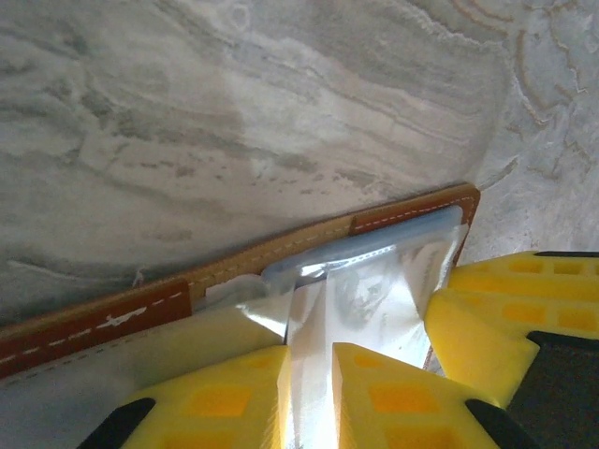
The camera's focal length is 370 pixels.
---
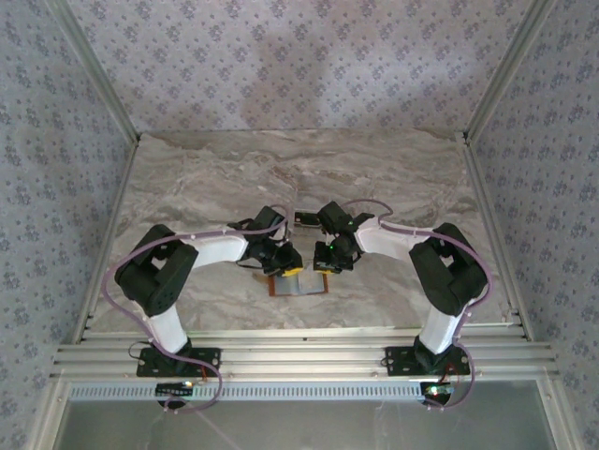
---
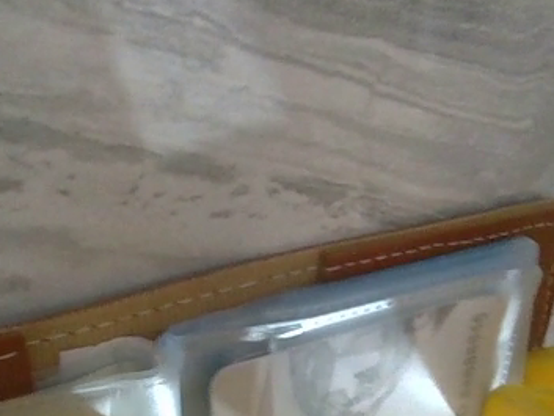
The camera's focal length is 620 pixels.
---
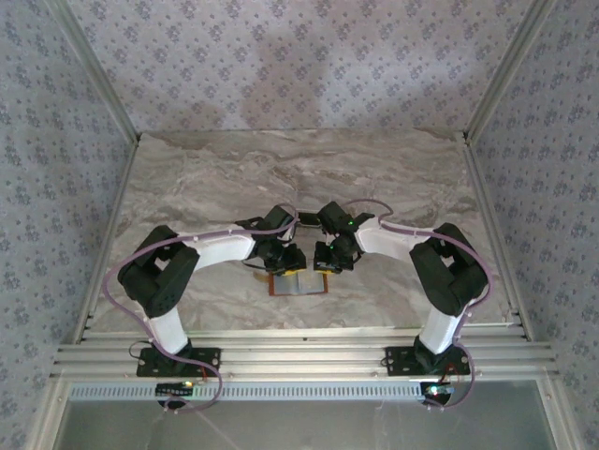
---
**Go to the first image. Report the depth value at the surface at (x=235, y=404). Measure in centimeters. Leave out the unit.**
6.5

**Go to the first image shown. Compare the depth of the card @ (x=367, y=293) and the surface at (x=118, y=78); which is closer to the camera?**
surface at (x=118, y=78)

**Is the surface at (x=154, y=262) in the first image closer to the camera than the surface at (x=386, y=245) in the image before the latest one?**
yes

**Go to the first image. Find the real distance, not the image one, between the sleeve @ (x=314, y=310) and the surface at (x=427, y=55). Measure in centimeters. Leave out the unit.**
6.5

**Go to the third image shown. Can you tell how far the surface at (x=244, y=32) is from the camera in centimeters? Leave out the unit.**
7.8

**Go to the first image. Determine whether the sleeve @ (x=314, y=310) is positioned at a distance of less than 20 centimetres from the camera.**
yes

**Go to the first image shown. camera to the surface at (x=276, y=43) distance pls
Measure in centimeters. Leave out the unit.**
6.1

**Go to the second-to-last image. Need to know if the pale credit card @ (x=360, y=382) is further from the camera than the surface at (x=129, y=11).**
yes

